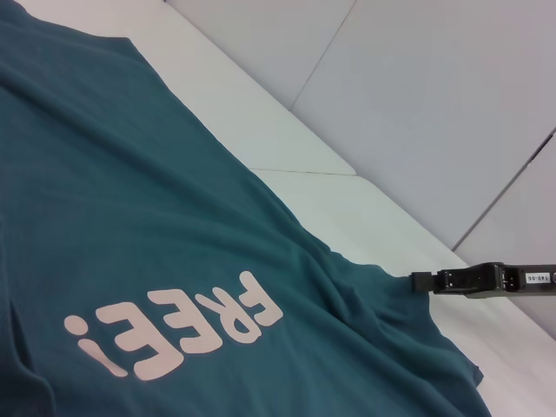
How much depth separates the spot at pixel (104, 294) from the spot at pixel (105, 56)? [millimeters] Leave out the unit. 308
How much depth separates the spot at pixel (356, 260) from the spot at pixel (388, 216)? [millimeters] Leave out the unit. 199
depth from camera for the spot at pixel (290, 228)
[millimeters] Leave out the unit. 514
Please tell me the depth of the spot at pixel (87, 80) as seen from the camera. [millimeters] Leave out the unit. 551
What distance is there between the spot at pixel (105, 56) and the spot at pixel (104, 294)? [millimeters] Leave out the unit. 397
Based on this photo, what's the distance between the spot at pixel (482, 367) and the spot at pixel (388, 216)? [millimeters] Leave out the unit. 291
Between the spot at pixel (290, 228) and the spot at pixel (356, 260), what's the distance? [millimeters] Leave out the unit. 104
